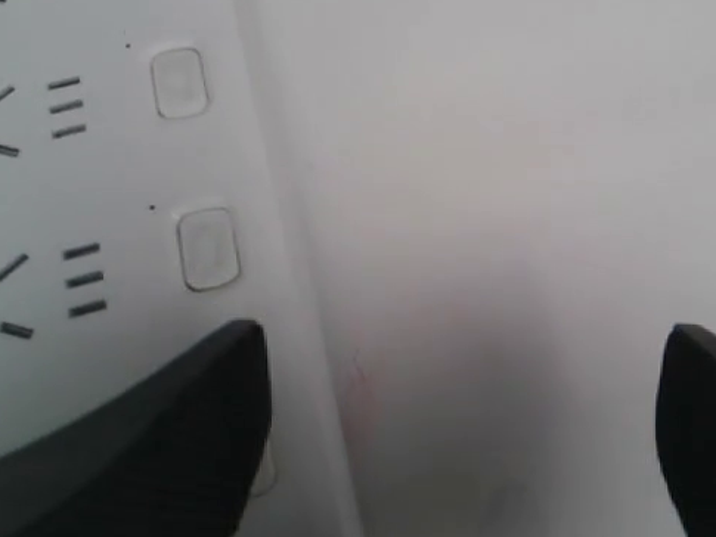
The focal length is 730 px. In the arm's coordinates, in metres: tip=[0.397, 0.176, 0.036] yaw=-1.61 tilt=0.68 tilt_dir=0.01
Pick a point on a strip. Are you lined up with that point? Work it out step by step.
Strip: pixel (21, 260)
Where the gripper would land if lowered vertically: (463, 422)
Error right in the image ≈ -0.091 m
Error up in the image ≈ 0.029 m
Image right, in the arm's axes = (cos(yaw), sin(yaw)) = (cos(-1.61), sin(-1.61)) = (-0.039, -0.999)
Image up, in the arm's axes = (-sin(yaw), cos(yaw)) = (0.999, -0.039)
Move = error right · image right + error up · image up = -0.091 · (-0.039, -0.999) + 0.029 · (0.999, -0.039) = (0.033, 0.090) m
New position = tip + move = (0.397, 0.176) + (0.033, 0.090) = (0.430, 0.266) m
Length of the move = √(0.033² + 0.090²) = 0.096 m
Lined up (within 0.02 m)? 0.096 ≥ 0.02, so no
